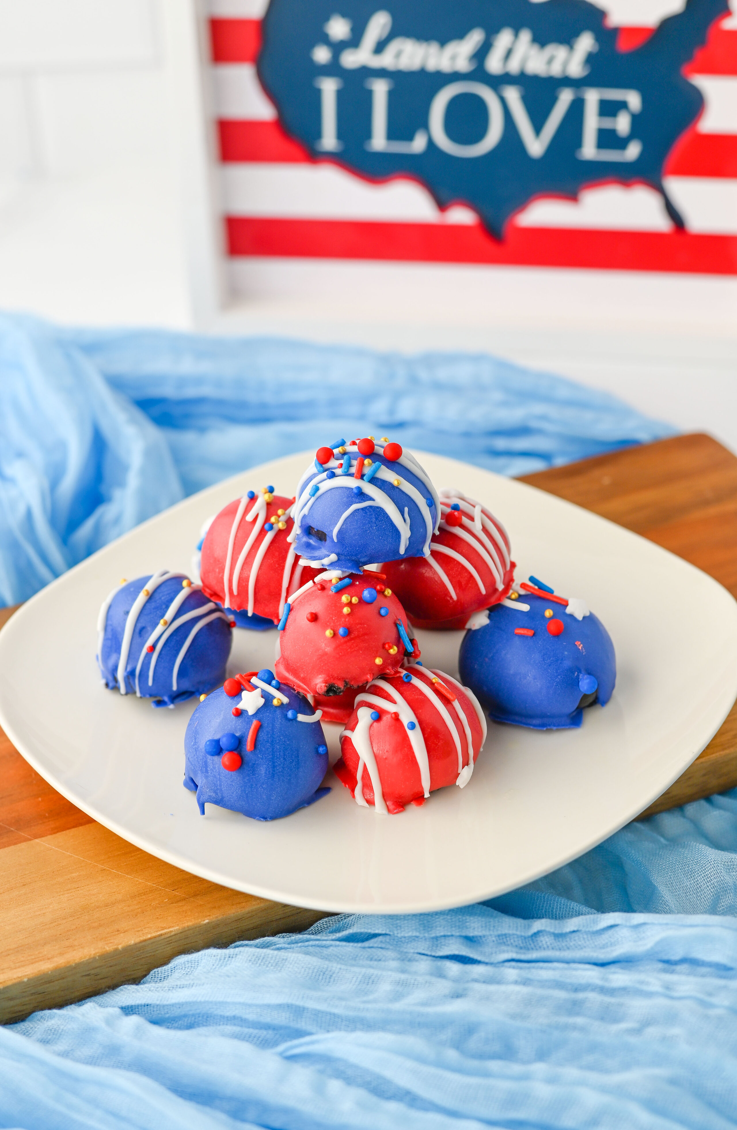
> the red candy-coated truffle at [410, 739], width
[1] 153 mm
[2] 38 mm
[3] 76 mm
2
> Does the stack of truffles stretch wider than 54 mm?
[1] Yes
[2] No
1
> Tell me if the blue candy-coated truffle at [538, 666] is wider than 63 mm.
[1] No
[2] Yes
1
